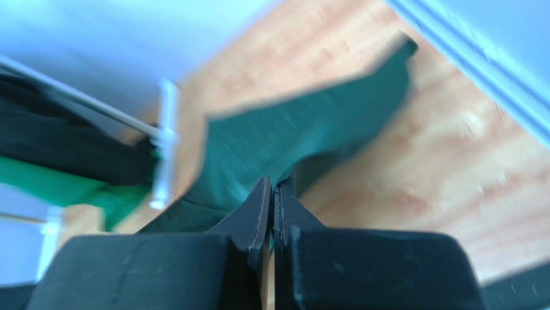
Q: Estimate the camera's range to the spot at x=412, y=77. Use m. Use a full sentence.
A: The spot at x=412, y=77 has a depth from the camera of 0.433 m.
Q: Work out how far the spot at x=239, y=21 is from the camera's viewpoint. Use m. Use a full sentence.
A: From where the picture was taken, the spot at x=239, y=21 is about 0.727 m away.
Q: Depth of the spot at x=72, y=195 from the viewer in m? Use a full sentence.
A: The spot at x=72, y=195 lies at roughly 0.458 m from the camera.
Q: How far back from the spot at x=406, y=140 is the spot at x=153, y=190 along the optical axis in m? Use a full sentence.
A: The depth gap between the spot at x=406, y=140 and the farther spot at x=153, y=190 is 0.216 m.
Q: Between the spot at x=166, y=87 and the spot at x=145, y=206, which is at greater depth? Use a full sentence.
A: Between the spot at x=145, y=206 and the spot at x=166, y=87, the one that lies farther from the camera is the spot at x=166, y=87.
